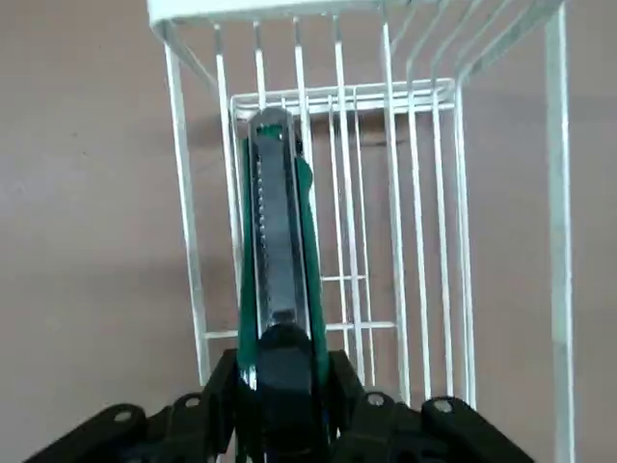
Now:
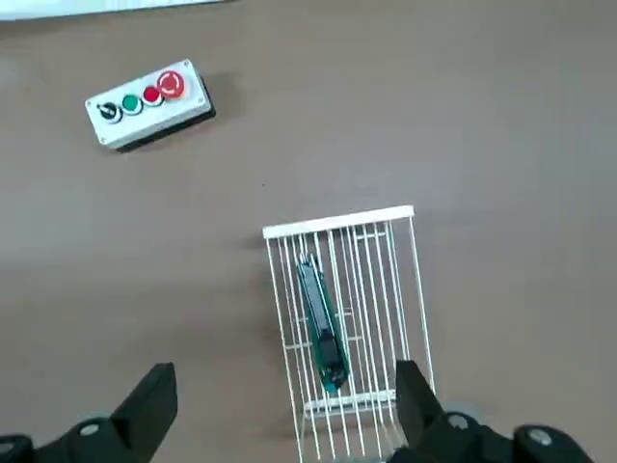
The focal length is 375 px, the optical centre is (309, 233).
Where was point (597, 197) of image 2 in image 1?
out of view
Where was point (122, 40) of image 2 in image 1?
out of view
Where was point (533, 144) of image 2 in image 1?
out of view
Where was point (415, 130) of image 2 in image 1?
out of view
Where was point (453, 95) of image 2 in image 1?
out of view
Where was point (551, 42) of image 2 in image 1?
out of view
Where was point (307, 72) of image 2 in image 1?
out of view
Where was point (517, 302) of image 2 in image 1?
out of view
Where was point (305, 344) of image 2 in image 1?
hidden
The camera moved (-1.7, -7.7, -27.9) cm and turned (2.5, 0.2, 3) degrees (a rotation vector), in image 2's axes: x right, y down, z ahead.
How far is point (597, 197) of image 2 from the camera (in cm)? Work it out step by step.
Match in image 1: out of view, so can't triangulate
Estimated depth ≈ 59.5 cm
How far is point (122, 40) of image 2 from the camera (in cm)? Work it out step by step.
Match in image 1: out of view, so can't triangulate
Estimated depth ≈ 60.0 cm
